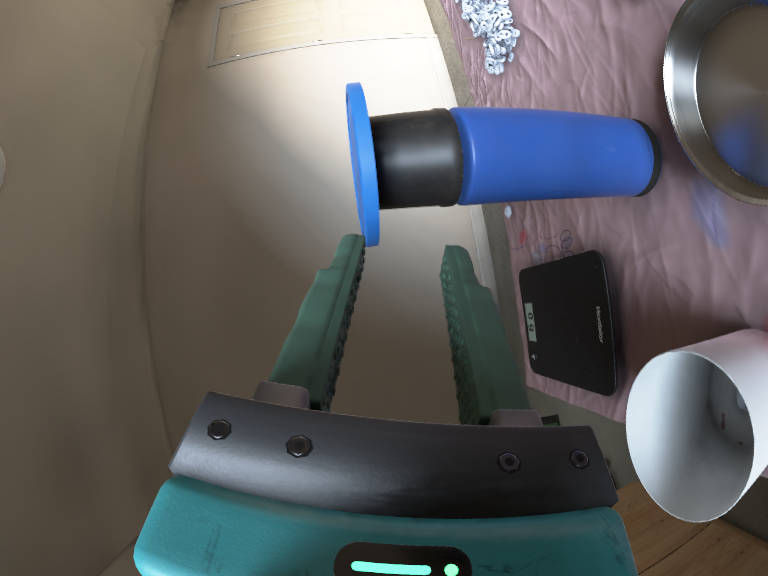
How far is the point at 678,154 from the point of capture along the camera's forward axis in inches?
8.21

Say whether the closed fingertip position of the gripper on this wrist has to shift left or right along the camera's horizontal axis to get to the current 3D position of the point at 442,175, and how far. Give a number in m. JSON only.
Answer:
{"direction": "right", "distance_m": 0.029}

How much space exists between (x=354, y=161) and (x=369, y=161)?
82 millimetres

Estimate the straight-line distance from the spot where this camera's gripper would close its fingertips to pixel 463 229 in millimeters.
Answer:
2381

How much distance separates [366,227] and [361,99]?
0.079 meters

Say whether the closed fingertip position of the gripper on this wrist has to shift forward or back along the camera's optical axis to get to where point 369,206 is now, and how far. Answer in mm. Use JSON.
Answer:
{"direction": "forward", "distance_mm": 33}

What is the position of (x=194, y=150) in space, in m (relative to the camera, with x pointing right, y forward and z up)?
(-1.489, 2.350, 1.081)

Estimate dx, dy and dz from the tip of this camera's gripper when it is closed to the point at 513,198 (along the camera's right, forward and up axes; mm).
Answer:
(87, 78, 51)

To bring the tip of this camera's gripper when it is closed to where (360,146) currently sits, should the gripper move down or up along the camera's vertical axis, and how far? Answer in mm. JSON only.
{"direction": "up", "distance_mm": 63}

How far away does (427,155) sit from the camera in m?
0.212

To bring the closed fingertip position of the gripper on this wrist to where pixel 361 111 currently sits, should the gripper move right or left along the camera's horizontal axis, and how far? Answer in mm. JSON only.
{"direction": "left", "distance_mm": 22}

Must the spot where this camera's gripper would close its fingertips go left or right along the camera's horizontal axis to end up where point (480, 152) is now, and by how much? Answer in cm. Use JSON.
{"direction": "right", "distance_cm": 5.4}

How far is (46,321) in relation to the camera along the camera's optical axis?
3.938 ft

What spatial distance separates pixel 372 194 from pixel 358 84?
0.255ft

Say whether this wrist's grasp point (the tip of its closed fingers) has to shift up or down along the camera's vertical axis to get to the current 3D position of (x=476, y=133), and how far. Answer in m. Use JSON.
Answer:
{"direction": "up", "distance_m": 0.086}

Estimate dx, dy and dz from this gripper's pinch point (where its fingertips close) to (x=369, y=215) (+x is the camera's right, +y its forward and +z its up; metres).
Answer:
(-0.018, 0.038, 0.027)

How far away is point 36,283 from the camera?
1.151m

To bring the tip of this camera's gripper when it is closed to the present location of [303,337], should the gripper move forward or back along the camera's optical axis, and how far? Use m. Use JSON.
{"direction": "back", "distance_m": 0.072}

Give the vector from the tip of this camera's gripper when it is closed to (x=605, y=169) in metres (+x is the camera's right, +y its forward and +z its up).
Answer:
(0.164, 0.060, 0.077)

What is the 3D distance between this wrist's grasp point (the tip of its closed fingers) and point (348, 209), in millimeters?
2308
